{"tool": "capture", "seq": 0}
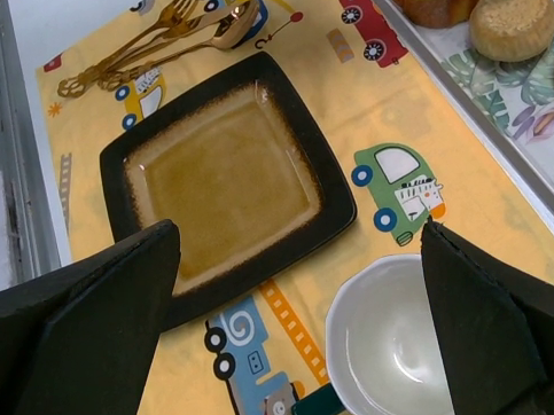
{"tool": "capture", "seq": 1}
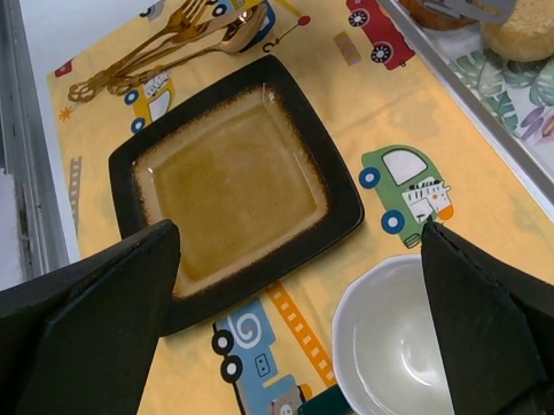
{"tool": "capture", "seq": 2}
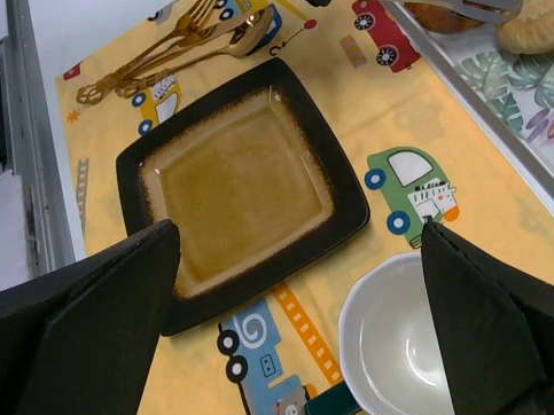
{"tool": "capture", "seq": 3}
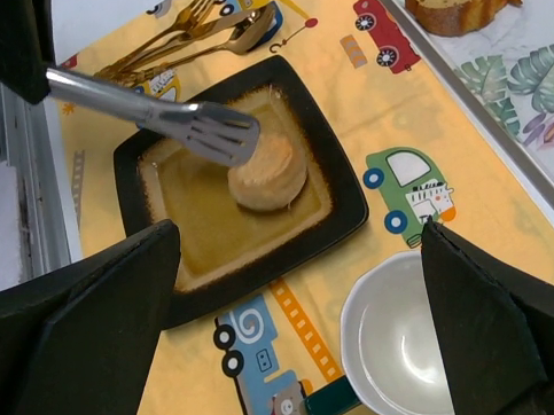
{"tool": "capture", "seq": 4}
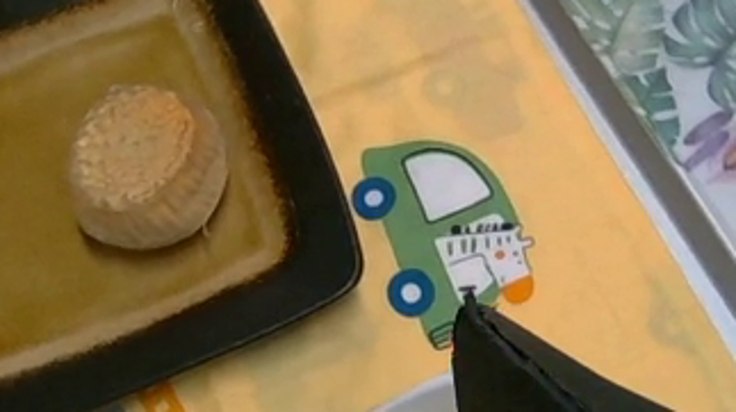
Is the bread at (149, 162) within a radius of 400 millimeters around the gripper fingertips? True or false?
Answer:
true
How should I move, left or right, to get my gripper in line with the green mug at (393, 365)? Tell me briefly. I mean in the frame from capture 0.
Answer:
right
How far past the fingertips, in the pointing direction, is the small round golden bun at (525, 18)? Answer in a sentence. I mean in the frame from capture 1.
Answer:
The small round golden bun at (525, 18) is 222 millimeters ahead.
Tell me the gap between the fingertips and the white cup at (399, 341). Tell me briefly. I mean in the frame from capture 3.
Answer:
130 millimeters in a straight line.
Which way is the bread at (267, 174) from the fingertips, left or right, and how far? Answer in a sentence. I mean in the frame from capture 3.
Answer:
I'd say 35 millimeters to the left.
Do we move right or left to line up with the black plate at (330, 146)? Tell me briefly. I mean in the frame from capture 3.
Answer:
Should be right.
